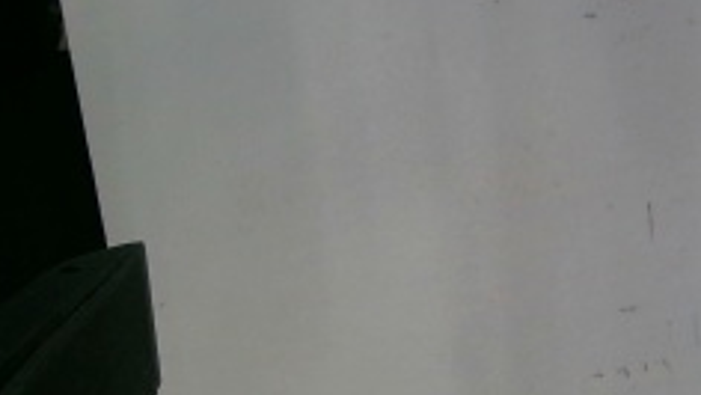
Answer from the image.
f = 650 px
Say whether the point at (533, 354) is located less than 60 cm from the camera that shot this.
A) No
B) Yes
B
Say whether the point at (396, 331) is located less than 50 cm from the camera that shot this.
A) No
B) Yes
B
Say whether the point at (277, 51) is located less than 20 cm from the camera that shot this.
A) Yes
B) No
B
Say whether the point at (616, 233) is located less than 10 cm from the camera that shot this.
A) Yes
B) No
B
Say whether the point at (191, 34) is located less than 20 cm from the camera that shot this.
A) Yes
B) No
B
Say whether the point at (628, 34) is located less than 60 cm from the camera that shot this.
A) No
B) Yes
B
